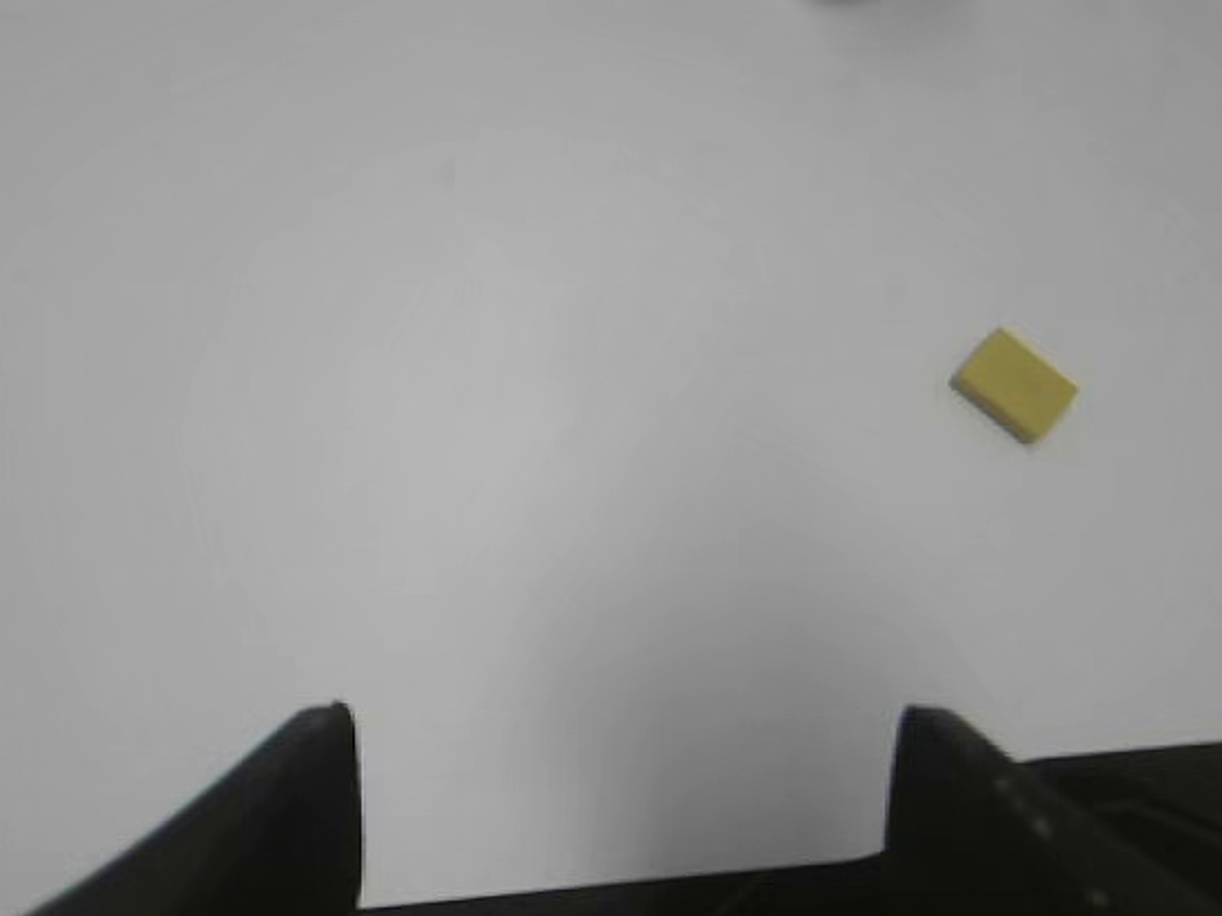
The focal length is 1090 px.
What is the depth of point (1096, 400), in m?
0.348
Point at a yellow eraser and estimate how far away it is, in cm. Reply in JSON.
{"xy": [1003, 378], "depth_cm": 34.0}
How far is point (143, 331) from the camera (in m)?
0.358
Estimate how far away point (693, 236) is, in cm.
36.3
